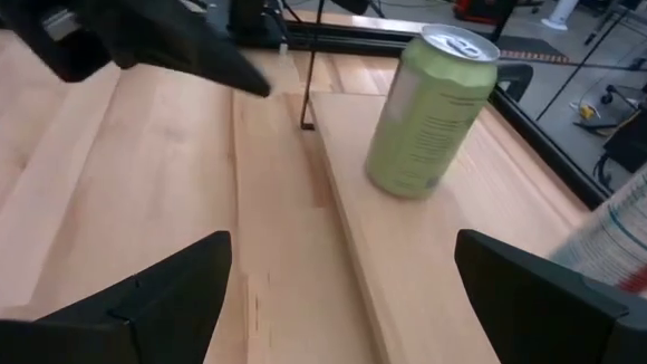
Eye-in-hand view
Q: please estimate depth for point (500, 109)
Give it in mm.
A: 548 millimeters or so.
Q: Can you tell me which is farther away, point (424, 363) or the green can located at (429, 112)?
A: Farther: the green can located at (429, 112)
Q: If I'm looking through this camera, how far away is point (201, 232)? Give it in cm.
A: It's 29.4 centimeters away.
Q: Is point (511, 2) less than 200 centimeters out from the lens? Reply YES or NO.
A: NO
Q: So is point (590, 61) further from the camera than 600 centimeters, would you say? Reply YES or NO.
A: NO
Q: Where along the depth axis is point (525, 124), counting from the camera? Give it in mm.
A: It's 505 millimeters away.
